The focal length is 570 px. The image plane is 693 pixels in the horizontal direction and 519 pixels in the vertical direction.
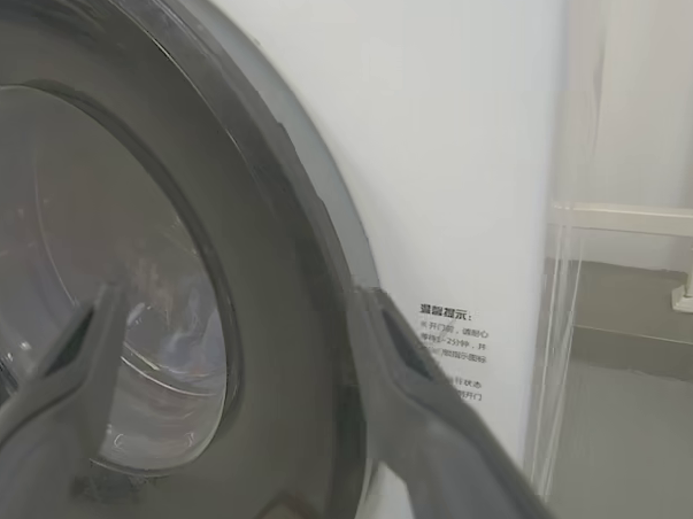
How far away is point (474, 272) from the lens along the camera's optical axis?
0.256 m

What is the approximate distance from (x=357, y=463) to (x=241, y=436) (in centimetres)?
7.8

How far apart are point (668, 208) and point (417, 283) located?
1.072m

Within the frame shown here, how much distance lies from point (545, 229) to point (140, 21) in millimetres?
184

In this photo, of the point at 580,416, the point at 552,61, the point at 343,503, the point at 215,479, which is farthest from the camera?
the point at 580,416

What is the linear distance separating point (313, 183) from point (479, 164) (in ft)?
0.215

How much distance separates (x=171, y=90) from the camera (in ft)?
0.779

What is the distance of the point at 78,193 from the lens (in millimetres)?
360

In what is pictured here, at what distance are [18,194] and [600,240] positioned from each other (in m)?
1.153

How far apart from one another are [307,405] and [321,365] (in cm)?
2.8

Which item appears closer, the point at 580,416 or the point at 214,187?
the point at 214,187

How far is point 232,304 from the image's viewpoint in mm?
291

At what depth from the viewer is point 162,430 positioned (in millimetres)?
396

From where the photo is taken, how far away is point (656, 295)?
1.183m

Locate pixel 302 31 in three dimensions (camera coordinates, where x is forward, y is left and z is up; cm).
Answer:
(24.2, 1.9, 9.8)

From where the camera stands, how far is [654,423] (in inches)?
37.85

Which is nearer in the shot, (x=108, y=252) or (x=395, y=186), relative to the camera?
(x=395, y=186)

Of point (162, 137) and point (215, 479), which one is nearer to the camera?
point (162, 137)

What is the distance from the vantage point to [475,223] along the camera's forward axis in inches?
9.77

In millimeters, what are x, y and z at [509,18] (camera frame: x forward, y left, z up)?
(214, -56, 85)

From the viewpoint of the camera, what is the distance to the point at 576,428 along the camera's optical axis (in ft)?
3.111

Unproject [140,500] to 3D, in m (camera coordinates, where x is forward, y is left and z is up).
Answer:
(0.396, 0.150, -0.179)

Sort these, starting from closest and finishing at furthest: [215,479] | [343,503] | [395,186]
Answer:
[395,186], [343,503], [215,479]
